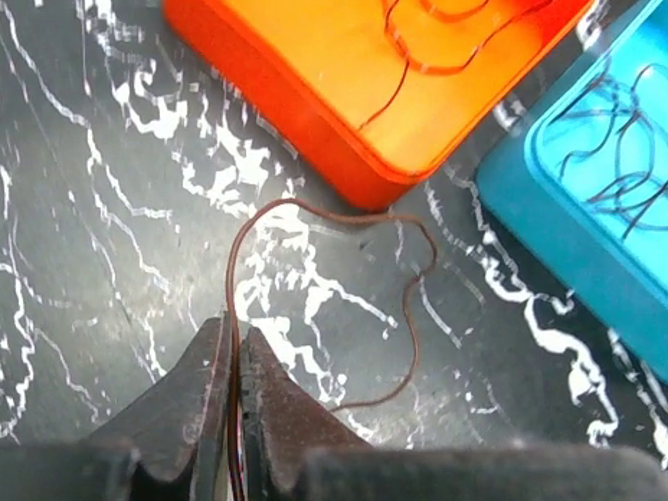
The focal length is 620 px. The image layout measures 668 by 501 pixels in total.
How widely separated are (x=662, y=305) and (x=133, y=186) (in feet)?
0.93

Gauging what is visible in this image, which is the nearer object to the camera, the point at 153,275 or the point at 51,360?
the point at 51,360

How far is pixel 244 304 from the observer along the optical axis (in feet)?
1.09

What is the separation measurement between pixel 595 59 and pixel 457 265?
0.442 ft

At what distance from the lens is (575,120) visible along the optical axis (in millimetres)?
412

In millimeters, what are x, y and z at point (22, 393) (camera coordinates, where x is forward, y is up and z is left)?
(290, -72, 155)

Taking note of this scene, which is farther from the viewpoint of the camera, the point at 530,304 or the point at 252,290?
the point at 530,304

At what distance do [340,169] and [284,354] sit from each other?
0.10m

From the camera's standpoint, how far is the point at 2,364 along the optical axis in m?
0.29

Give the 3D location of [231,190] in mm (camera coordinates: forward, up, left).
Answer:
(343, 33, 58)

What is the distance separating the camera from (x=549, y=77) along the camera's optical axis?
419mm

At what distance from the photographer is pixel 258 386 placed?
100mm

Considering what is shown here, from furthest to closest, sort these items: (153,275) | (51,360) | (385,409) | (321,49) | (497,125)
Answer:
1. (497,125)
2. (321,49)
3. (385,409)
4. (153,275)
5. (51,360)

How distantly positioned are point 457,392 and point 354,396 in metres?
0.06

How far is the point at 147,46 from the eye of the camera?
34.7 centimetres

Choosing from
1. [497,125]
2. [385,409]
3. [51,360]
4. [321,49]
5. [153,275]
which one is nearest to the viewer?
[51,360]

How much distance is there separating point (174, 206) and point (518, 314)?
20.6 centimetres

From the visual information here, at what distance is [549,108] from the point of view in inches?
13.82

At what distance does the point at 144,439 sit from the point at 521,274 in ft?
1.10

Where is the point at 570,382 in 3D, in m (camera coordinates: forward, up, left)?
(0.377, -0.076, -0.134)

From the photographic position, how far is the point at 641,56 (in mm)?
439

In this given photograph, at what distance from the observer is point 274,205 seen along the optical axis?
0.35 m

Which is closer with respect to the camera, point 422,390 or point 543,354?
point 422,390
